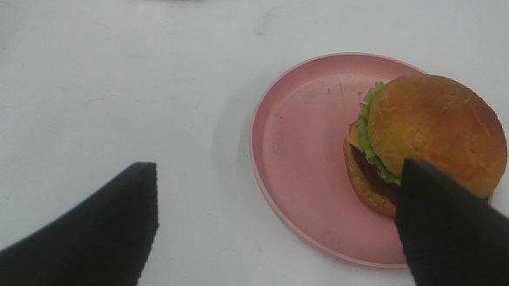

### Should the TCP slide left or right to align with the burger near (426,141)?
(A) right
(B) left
A

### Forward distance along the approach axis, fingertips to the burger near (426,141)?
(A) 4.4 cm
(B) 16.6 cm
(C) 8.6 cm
B

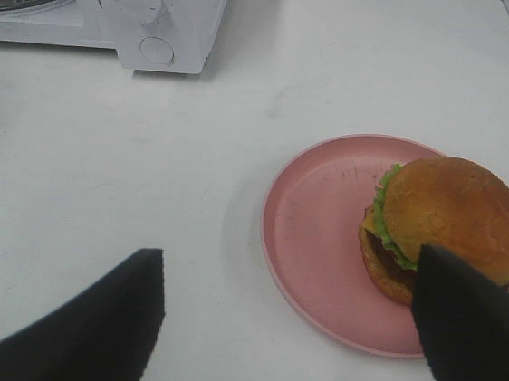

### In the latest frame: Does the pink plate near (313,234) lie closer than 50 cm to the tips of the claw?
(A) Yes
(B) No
A

